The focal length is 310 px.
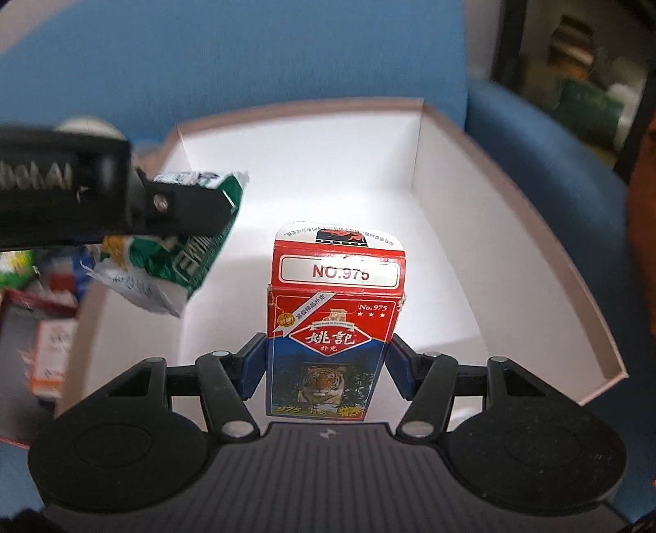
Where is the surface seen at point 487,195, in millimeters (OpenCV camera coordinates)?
(120, -56, 207)

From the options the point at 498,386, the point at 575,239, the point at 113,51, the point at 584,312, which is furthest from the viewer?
the point at 113,51

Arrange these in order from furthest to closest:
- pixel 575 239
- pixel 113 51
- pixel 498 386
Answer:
1. pixel 113 51
2. pixel 575 239
3. pixel 498 386

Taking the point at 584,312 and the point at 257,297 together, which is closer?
the point at 584,312

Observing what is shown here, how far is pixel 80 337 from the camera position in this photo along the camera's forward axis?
11.3cm

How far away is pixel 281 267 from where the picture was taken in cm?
10.3

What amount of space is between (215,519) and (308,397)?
9.7 centimetres

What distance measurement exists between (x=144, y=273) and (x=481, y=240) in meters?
0.230

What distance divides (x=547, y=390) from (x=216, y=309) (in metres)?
0.250

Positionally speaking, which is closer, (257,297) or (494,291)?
(494,291)

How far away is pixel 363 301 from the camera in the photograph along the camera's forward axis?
107mm

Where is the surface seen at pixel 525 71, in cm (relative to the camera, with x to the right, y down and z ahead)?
(30.5, -30.7, 33.1)

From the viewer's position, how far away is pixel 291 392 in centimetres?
12.5

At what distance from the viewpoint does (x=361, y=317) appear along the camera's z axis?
0.358ft

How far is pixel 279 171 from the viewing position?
315mm

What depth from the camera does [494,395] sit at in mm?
65

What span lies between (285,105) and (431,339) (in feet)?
0.835

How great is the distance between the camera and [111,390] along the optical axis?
0.203ft

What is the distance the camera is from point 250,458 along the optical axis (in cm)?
4.7

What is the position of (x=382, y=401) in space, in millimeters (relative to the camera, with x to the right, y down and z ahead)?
(37, 94, 200)

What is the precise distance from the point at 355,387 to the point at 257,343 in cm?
4.6

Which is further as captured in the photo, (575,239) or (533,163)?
(533,163)

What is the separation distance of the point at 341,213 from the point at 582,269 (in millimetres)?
249
